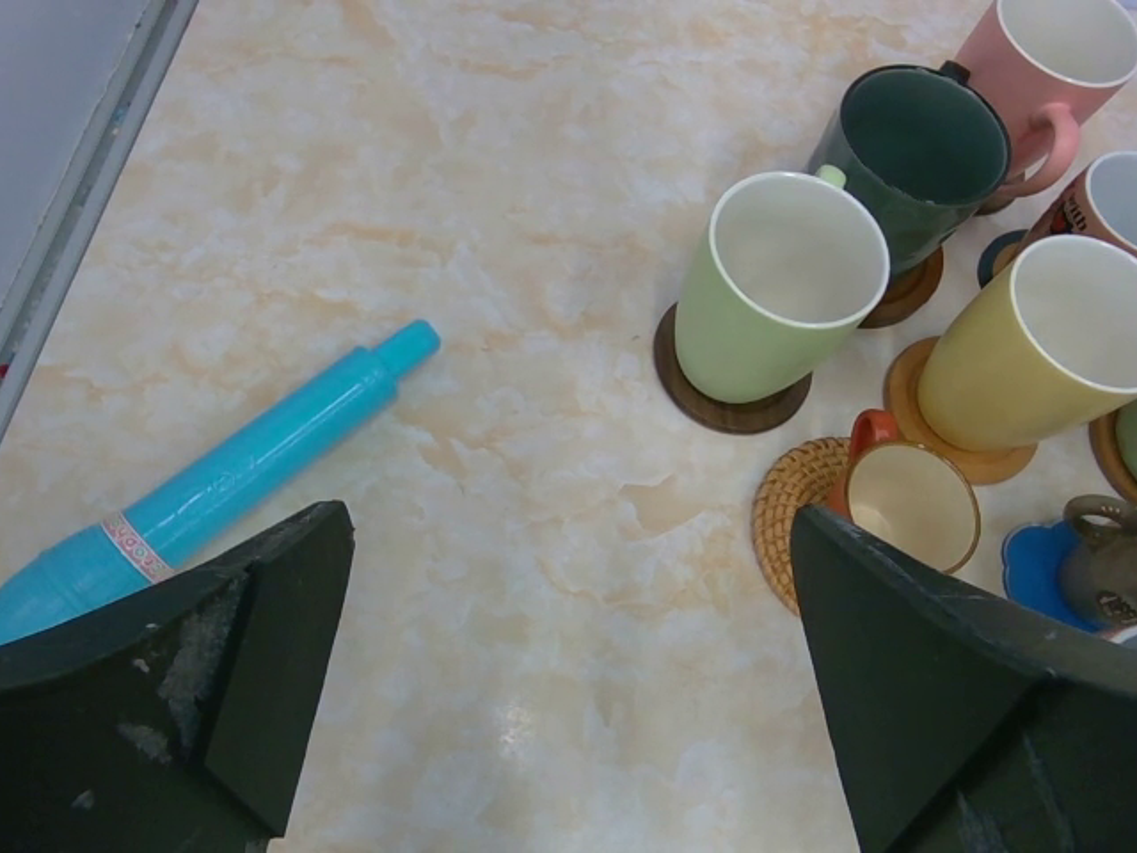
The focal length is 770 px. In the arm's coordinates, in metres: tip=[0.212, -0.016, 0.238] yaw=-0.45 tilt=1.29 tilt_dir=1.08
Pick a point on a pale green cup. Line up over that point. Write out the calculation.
Pale green cup: pixel (786, 283)
Going straight down, the gripper lands at: (510, 666)
Error right in the picture: about 0.131 m
Error up in the picture: about 0.180 m
Picture right, in the arm's axes = (cos(yaw), sin(yaw)) = (cos(-0.45), sin(-0.45)) = (0.900, -0.435)
Picture up, in the arm's axes = (-sin(yaw), cos(yaw)) = (0.435, 0.900)
Move = error right * picture right + error up * picture up = 0.131 * (0.900, -0.435) + 0.180 * (0.435, 0.900) = (0.196, 0.105) m
Goal = tip + move = (0.212, -0.016) + (0.196, 0.105) = (0.408, 0.089) m
Distance to move = sqrt(0.196^2 + 0.105^2) = 0.222 m
Lined up already (within 0.02 m)? 0.222 >= 0.02, so no
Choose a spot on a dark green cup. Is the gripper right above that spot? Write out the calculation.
Dark green cup: pixel (915, 141)
Going straight down, the gripper lands at: (510, 666)
Error right in the picture: about 0.211 m
Error up in the picture: about 0.270 m
Picture right, in the arm's axes = (cos(yaw), sin(yaw)) = (cos(-0.45), sin(-0.45)) = (0.900, -0.435)
Picture up, in the arm's axes = (-sin(yaw), cos(yaw)) = (0.435, 0.900)
Move = error right * picture right + error up * picture up = 0.211 * (0.900, -0.435) + 0.270 * (0.435, 0.900) = (0.307, 0.151) m
Goal = tip + move = (0.212, -0.016) + (0.307, 0.151) = (0.519, 0.135) m
Distance to move = sqrt(0.307^2 + 0.151^2) = 0.342 m
Lined up (within 0.02 m)? 0.342 >= 0.02, so no
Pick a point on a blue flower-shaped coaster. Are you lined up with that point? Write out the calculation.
Blue flower-shaped coaster: pixel (1036, 546)
Going straight down, the gripper lands at: (510, 666)
Error right in the picture: about 0.278 m
Error up in the picture: about 0.063 m
Picture right, in the arm's axes = (cos(yaw), sin(yaw)) = (cos(-0.45), sin(-0.45)) = (0.900, -0.435)
Picture up, in the arm's axes = (-sin(yaw), cos(yaw)) = (0.435, 0.900)
Move = error right * picture right + error up * picture up = 0.278 * (0.900, -0.435) + 0.063 * (0.435, 0.900) = (0.278, -0.064) m
Goal = tip + move = (0.212, -0.016) + (0.278, -0.064) = (0.490, -0.080) m
Distance to move = sqrt(0.278^2 + (-0.064)^2) = 0.285 m
Lined up (within 0.02 m)? 0.285 >= 0.02, so no
